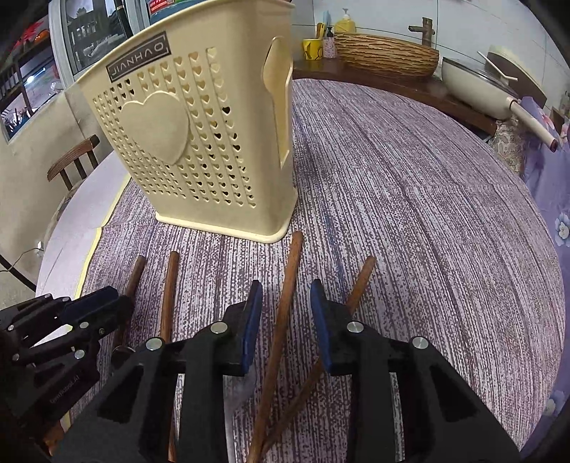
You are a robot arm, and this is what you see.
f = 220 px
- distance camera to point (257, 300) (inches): 4
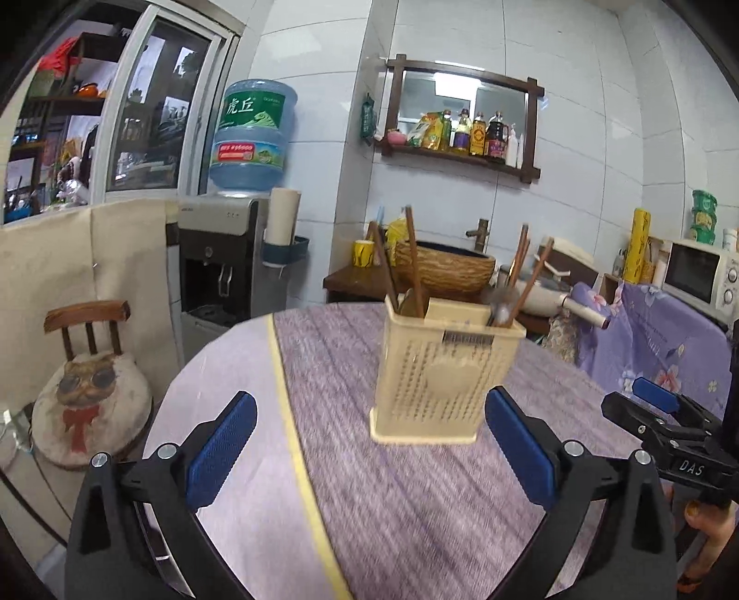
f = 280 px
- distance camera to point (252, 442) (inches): 10
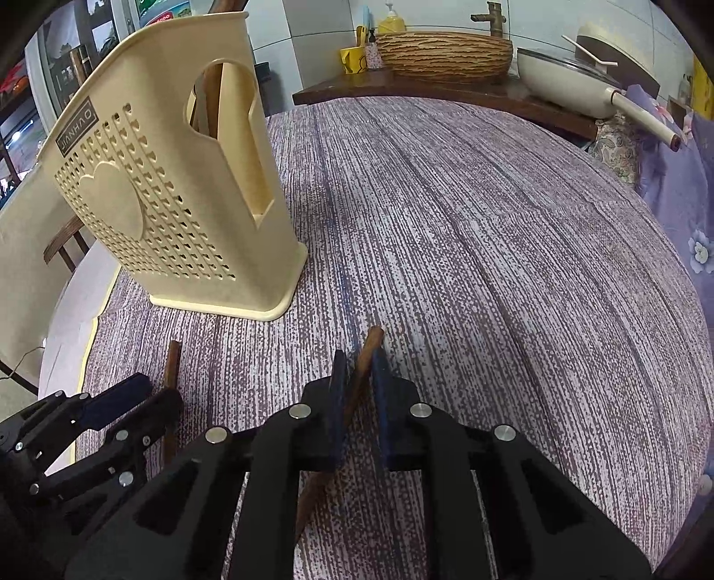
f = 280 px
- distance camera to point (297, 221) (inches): 8
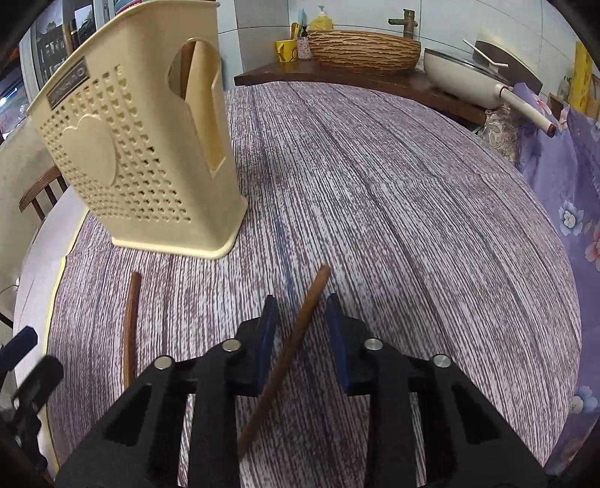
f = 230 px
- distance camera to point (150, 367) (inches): 2
